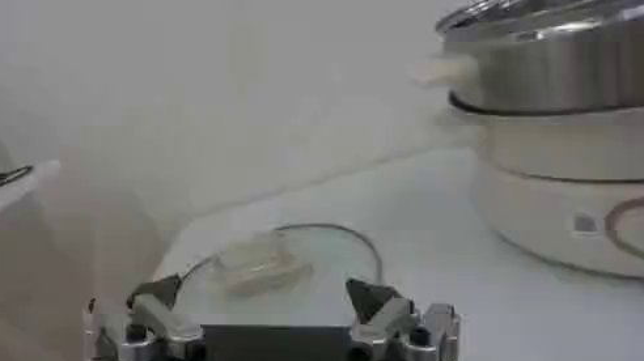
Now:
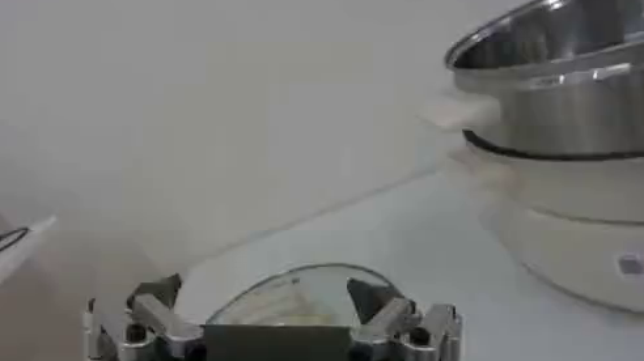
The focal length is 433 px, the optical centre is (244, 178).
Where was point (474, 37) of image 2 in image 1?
[470, 10]
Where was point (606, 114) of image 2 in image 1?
[572, 70]
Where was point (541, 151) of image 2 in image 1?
[513, 108]
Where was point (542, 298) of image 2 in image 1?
[507, 259]
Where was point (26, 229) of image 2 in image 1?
[31, 168]
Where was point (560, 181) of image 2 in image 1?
[529, 138]
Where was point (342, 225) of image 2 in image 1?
[333, 192]
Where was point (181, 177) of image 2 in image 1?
[183, 133]
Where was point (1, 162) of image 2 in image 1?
[13, 104]
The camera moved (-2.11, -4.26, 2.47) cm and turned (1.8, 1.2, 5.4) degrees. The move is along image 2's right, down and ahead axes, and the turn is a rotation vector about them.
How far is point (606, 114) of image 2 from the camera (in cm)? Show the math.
Match in image 1: (572, 70)
Lens distortion: small
With the camera's turn undone = (572, 70) rotated by (-1.8, -1.2, -5.4) degrees = (545, 57)
Shift in x = 545 - 606 = -61 px
Pixels from centre = 545 - 244 = 301 px
Depth = (focal length * move right - pixels from centre * move ahead) / shift = (433 * (-2.11) - 301 * 2.47) / (-61) = (-913.63 - 743.47) / (-61) = -1657.1 / (-61) = 27.2 cm
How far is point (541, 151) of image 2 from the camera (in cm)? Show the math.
Match in image 1: (513, 108)
Lens distortion: small
With the camera's turn undone = (513, 108) rotated by (-1.8, -1.2, -5.4) degrees = (492, 99)
Shift in y = 99 - 151 = -52 px
Pixels from centre = 99 - 178 = -79 px
Depth = (focal length * move down - pixels from centre * move ahead) / shift = (433 * (-4.26) - (-79) * 2.47) / (-52) = (-1844.58 - (-195.13)) / (-52) = -1649.45 / (-52) = 31.7 cm
